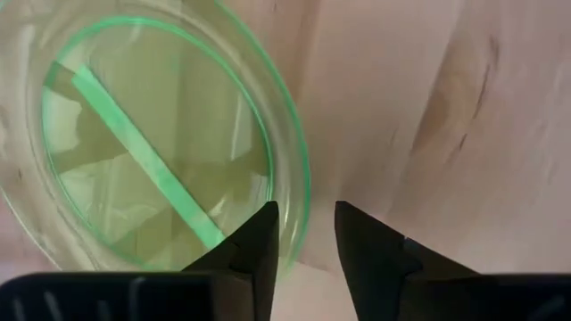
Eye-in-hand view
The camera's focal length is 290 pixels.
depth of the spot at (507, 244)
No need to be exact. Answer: About 4 inches.
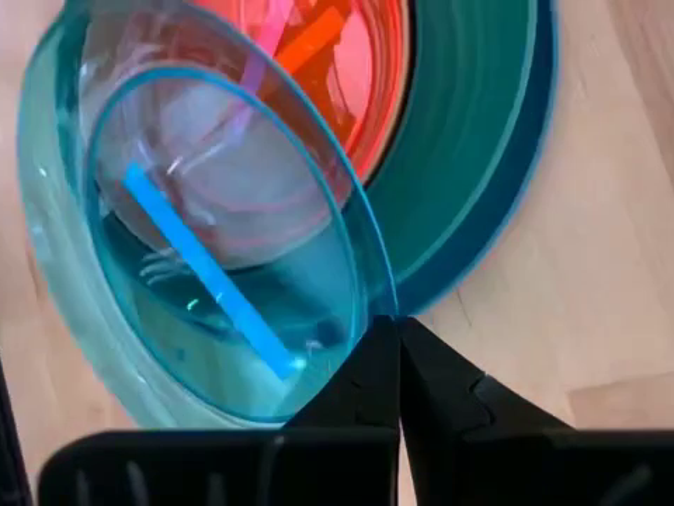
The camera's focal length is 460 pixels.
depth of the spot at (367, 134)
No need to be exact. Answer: About 8 inches.
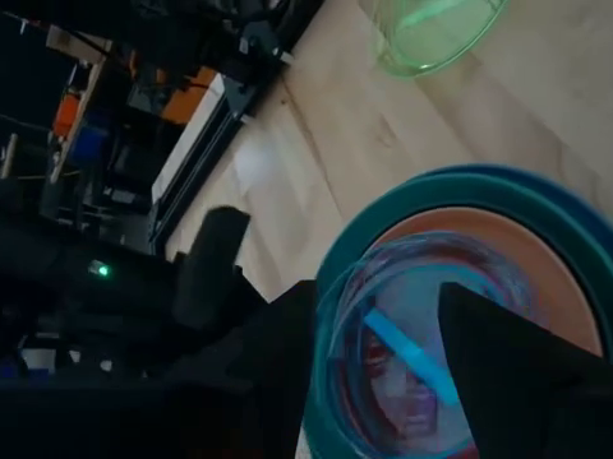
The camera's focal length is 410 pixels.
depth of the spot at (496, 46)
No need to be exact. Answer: About 12 inches.
